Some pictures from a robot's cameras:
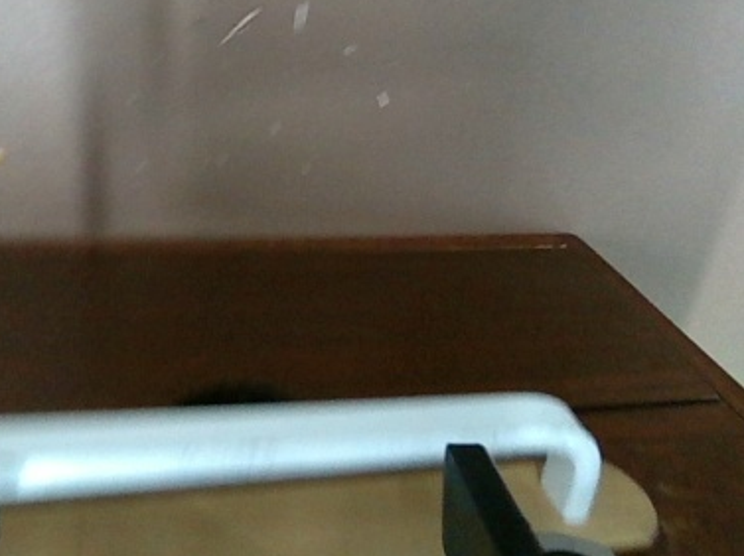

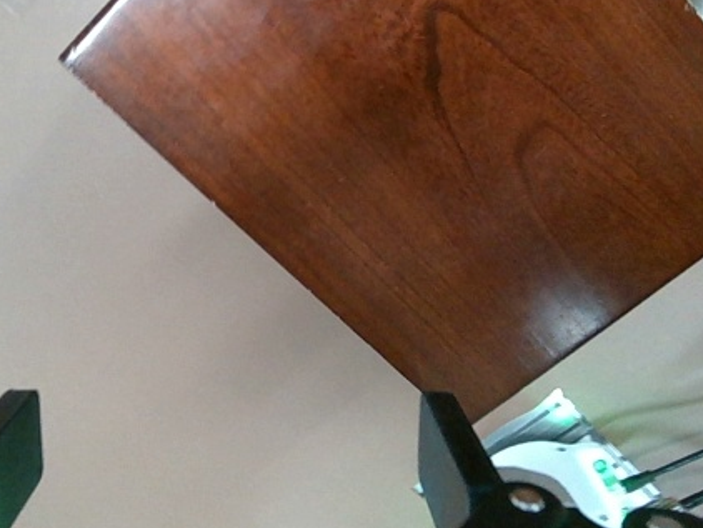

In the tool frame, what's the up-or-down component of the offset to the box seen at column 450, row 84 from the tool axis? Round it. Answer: 9 centimeters up.
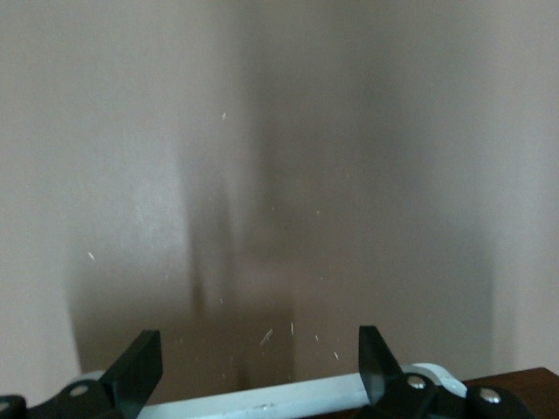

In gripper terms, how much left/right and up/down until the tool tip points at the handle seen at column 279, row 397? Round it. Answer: 1 centimeter to the right, 1 centimeter down.
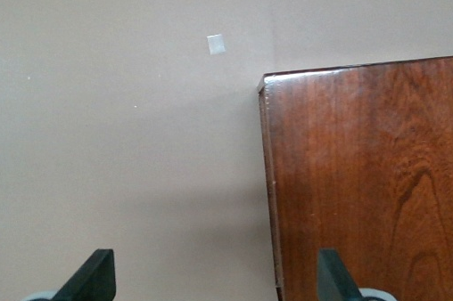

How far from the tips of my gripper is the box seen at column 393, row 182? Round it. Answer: Approximately 26 centimeters.
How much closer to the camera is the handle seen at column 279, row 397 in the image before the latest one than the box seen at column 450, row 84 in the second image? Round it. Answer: 21 centimeters.
